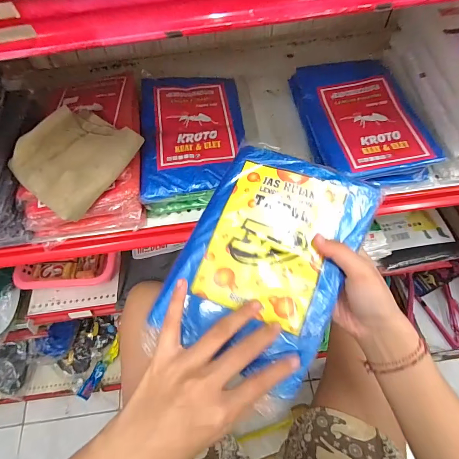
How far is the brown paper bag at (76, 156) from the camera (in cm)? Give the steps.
Edge pixels: (131, 129), (55, 214)
True span ≈ 12.4 cm
Span in pixels = √((131 − 55)² + (214 − 129)²) = 114 px
Focal length ≈ 310 px
Depth = focal length × true span ÷ span in pixels = 310 × 12.4 ÷ 114 = 33.7 cm
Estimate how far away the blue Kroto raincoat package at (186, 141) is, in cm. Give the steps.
Edge pixels: (192, 77), (192, 194)
True span ≈ 14.7 cm
Span in pixels = 194 − 77 = 117 px
Depth = focal length × true span ÷ span in pixels = 310 × 14.7 ÷ 117 = 38.9 cm
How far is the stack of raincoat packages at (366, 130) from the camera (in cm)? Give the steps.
Edge pixels: (310, 149), (442, 150)
True span ≈ 17.4 cm
Span in pixels = √((442 − 310)² + (150 − 149)²) = 132 px
Depth = focal length × true span ÷ span in pixels = 310 × 17.4 ÷ 132 = 40.9 cm
